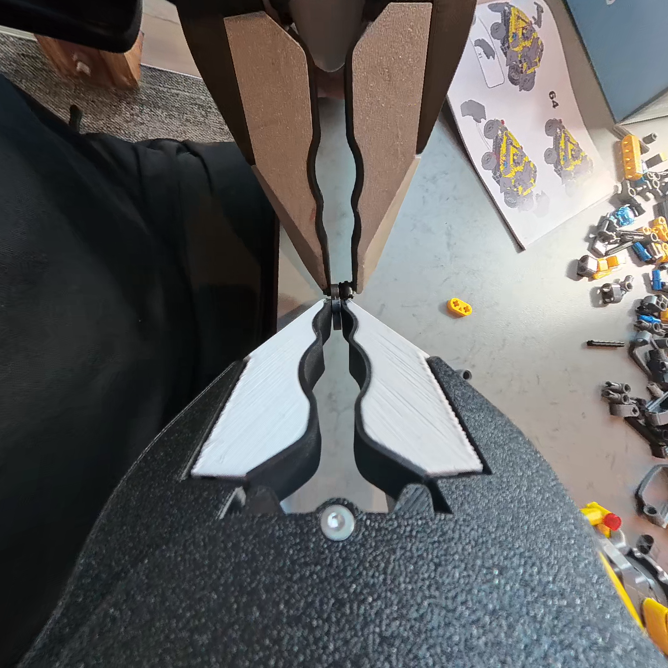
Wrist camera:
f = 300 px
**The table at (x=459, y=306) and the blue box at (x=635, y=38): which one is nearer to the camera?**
table

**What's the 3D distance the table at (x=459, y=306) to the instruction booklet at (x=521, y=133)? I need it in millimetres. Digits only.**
151

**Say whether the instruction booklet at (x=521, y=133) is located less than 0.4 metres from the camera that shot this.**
Yes

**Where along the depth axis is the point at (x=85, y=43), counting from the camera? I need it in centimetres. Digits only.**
18.9

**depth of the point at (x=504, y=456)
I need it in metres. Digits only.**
0.066

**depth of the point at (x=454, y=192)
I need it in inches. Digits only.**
7.8

